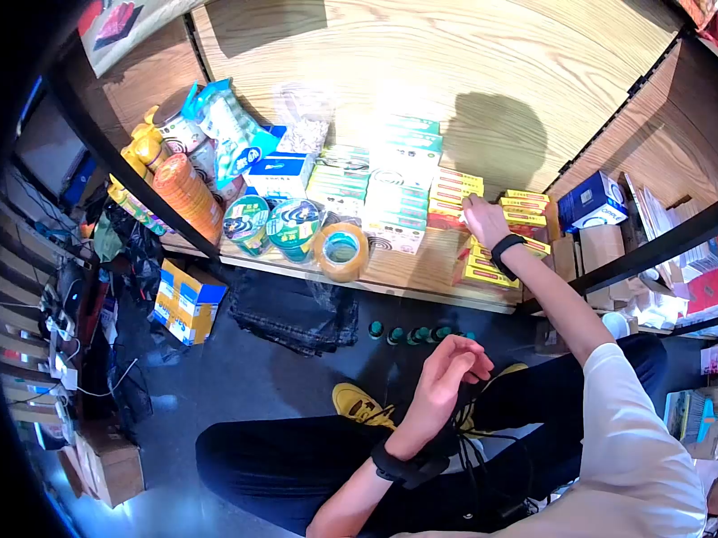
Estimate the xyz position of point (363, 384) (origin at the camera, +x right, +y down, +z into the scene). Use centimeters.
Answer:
(0.3, 31.3, 71.1)

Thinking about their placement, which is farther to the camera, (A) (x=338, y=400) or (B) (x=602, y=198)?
(A) (x=338, y=400)

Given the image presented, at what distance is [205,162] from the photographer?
0.646 m

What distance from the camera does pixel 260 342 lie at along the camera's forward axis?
775 millimetres

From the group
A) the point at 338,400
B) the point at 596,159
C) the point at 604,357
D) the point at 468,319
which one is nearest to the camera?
the point at 604,357

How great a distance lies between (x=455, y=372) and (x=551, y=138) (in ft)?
1.756

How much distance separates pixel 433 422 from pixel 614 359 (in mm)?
254

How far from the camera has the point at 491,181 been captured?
2.186 feet

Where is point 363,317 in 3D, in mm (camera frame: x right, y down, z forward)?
(11, 139, 783)

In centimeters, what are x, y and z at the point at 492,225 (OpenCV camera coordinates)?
(26.1, -8.9, 49.6)

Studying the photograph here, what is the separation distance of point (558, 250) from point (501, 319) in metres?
0.260

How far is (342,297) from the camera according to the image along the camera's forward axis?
772mm

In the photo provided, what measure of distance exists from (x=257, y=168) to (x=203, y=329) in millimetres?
506

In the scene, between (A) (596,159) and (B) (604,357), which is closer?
(B) (604,357)

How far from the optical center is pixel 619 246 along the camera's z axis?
44.5 centimetres

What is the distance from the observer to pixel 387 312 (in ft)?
2.589

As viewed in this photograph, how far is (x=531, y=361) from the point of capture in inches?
25.79

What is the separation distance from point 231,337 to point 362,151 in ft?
2.183

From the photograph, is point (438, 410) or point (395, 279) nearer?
point (438, 410)

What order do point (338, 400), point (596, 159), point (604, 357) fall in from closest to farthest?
1. point (604, 357)
2. point (596, 159)
3. point (338, 400)

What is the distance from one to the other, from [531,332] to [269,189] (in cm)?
81.3

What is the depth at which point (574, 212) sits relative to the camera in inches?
21.43

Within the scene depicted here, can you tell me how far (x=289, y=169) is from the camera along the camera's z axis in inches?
22.51
